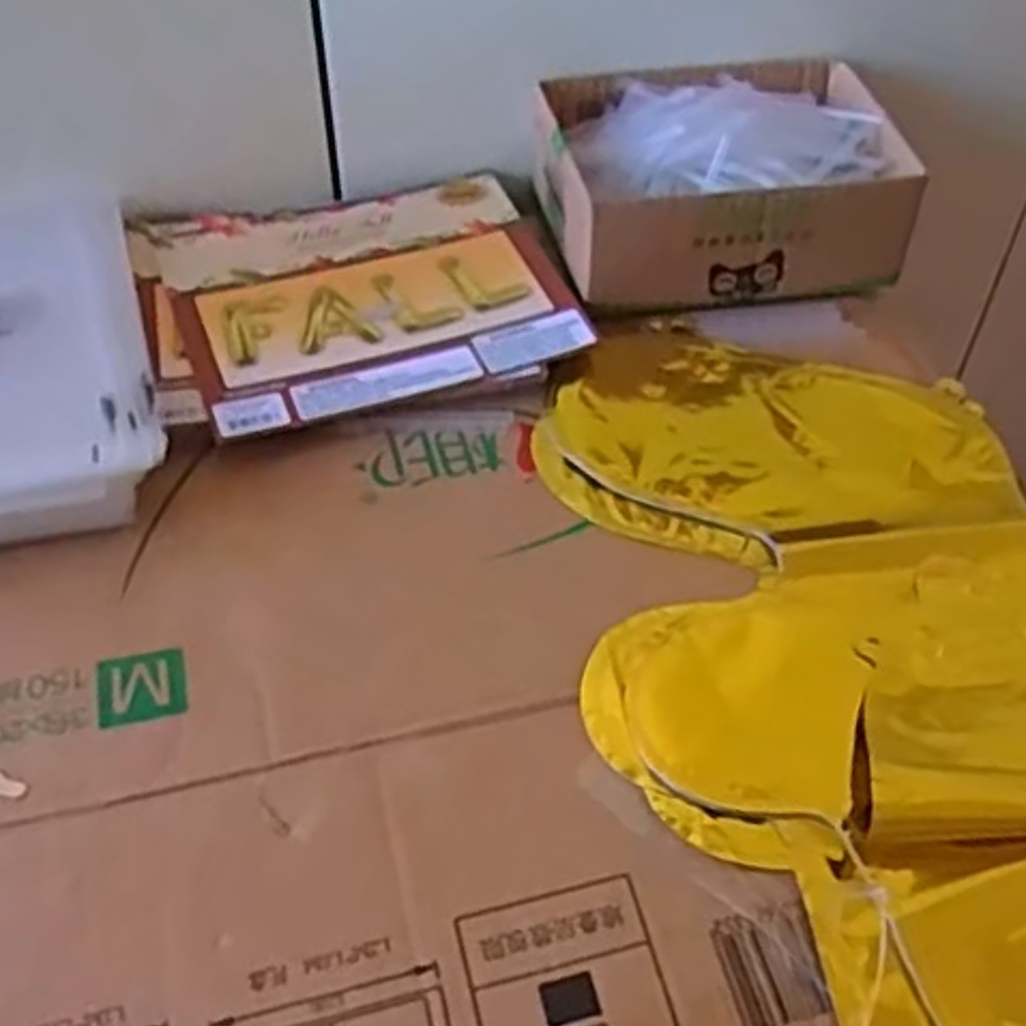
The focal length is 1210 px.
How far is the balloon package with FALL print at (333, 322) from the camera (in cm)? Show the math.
Edge pixels: (151, 355), (563, 277)
Real span: about 21.6 cm
Apparent span = sqrt((563 - 151)^2 + (355 - 277)^2) = 419 px
Distance from the camera = focal length * real span / apparent span = 1210 * 21.6 / 419 = 62.4 cm
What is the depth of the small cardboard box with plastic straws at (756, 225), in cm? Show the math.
Edge pixels: (538, 200), (924, 168)
Real span: about 20.9 cm
Apparent span = sqrt((924 - 538)^2 + (200 - 168)^2) = 387 px
Distance from the camera = focal length * real span / apparent span = 1210 * 20.9 / 387 = 65.3 cm
